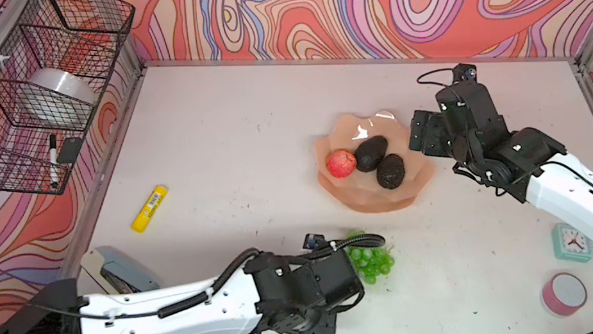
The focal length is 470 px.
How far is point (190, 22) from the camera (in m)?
1.179
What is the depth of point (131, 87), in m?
1.239
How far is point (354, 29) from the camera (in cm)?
120.9
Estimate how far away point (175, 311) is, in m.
0.473
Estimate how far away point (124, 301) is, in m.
0.464
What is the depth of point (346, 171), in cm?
96.6
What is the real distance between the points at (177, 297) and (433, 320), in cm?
51.4
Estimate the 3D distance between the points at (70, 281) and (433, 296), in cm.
62.3
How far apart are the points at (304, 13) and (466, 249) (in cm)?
65.8
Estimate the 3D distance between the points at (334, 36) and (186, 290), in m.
0.836
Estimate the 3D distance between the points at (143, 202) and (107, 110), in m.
0.306
